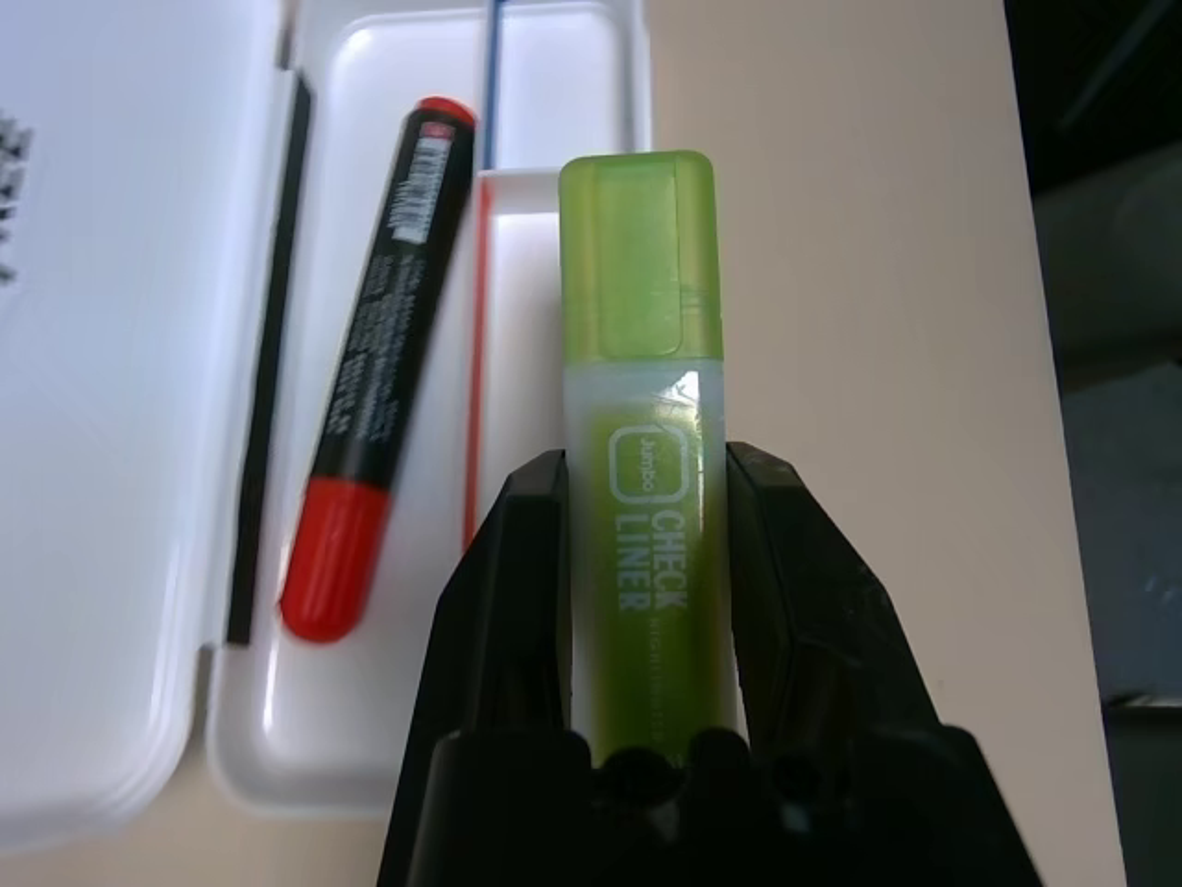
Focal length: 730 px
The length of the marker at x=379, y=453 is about 0.124 m.
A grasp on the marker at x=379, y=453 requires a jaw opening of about 0.016 m.
